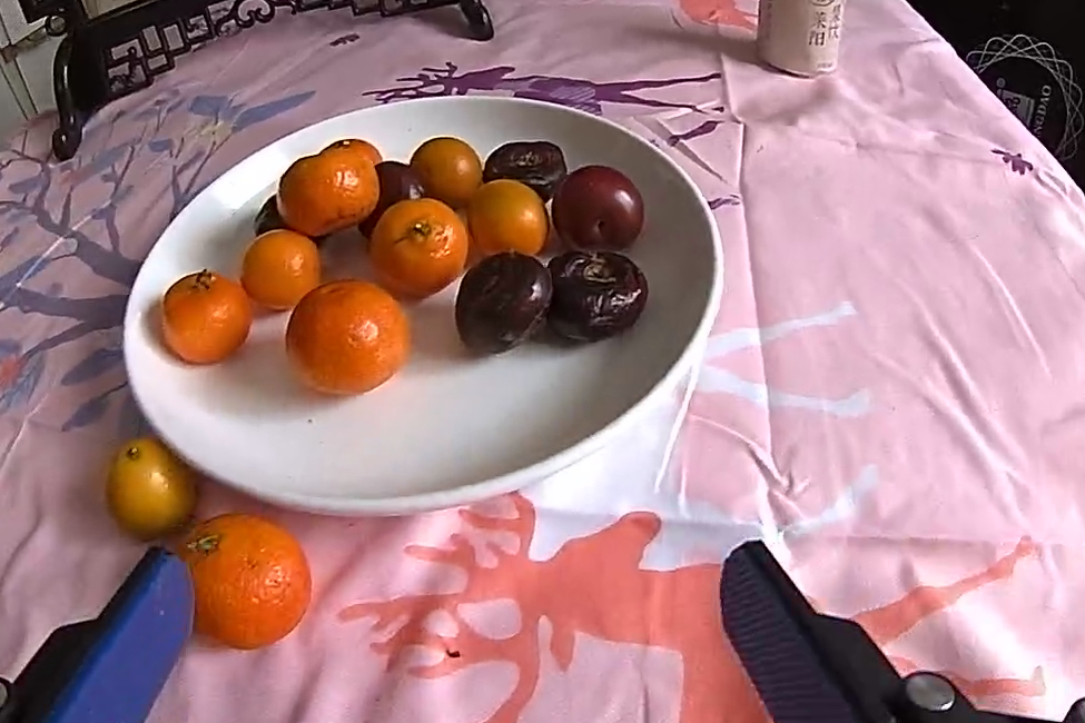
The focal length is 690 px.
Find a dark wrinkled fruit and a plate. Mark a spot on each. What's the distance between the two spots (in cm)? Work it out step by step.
Dark wrinkled fruit: at (504, 296), depth ≈ 24.8 cm
Plate: at (461, 426), depth ≈ 24.9 cm
Difference across the image ≈ 5.0 cm
Depth difference = 24.9 - 24.8 = 0.1 cm
Distance = √(difference across the image² + depth difference²) = √(5.0² + 0.1²) = 5.0 cm
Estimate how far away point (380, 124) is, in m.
0.362
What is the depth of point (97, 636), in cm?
8.2
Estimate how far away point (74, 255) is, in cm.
38.5
